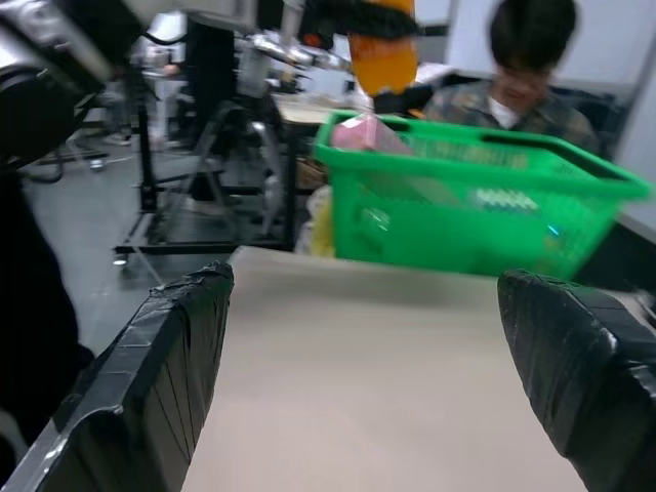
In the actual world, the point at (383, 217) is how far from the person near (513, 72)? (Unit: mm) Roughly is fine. 662 millimeters.
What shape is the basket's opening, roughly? Roughly rectangular
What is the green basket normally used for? It is normally used for holding and carrying items, such as shopping.
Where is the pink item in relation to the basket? The pink item is in the basket, near its left end.
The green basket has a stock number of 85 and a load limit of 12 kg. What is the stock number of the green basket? The green basket's stock number is 85.
